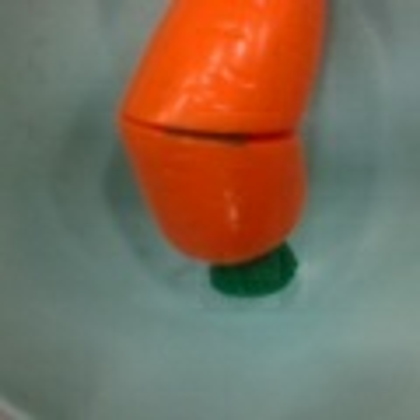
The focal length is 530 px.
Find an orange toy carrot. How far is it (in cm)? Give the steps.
Location: (211, 113)
Edges: (124, 115), (294, 135)
Span in pixels = sqrt((294 - 124)^2 + (135 - 115)^2) = 171 px
Actual span: about 3.2 cm
Depth = focal length * actual span / span in pixels = 530 * 3.2 / 171 = 9.9 cm
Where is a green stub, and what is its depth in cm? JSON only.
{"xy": [271, 274], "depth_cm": 11.8}
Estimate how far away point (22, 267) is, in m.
0.111
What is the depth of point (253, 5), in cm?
9.1
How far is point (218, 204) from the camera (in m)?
0.100
